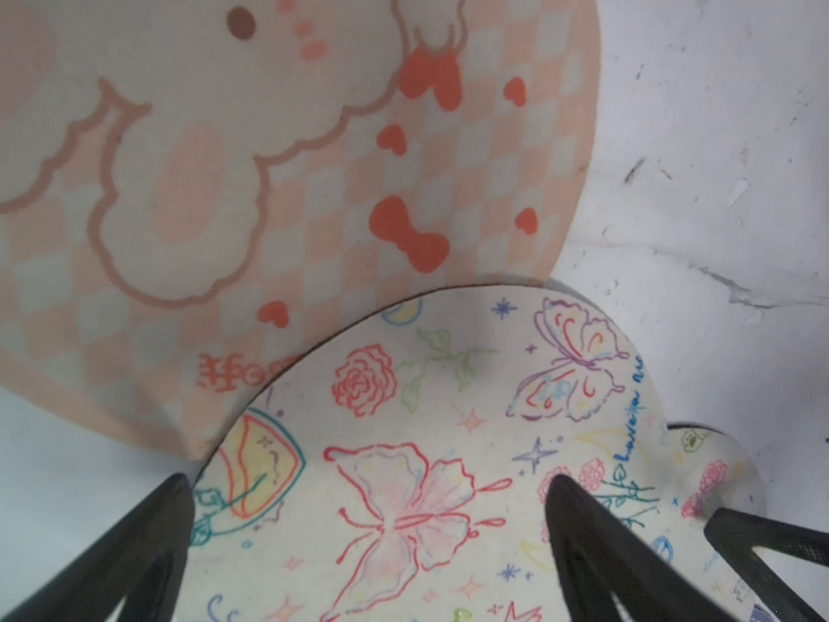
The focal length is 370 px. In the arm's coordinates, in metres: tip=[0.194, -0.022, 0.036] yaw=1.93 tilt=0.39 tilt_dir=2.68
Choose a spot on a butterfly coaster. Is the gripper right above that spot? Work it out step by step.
Butterfly coaster: at (399, 418)
Where the gripper would land: (360, 452)
Offset right in the image ≈ 0.013 m
Offset up in the image ≈ 0.008 m
Image right, in the arm's axes = (cos(yaw), sin(yaw)) = (cos(1.93), sin(1.93)) = (-0.352, 0.936)
Image up, in the arm's axes = (-sin(yaw), cos(yaw)) = (-0.936, -0.352)
Move = offset right × image right + offset up × image up = 0.013 × (-0.352, 0.936) + 0.008 × (-0.936, -0.352) = (-0.012, 0.009) m
Target = tip + move = (0.194, -0.022) + (-0.012, 0.009) = (0.182, -0.013) m
Length of the move = √((-0.012)² + 0.009²) = 0.015 m
Lined up (within 0.02 m)? 0.015 < 0.02, so yes
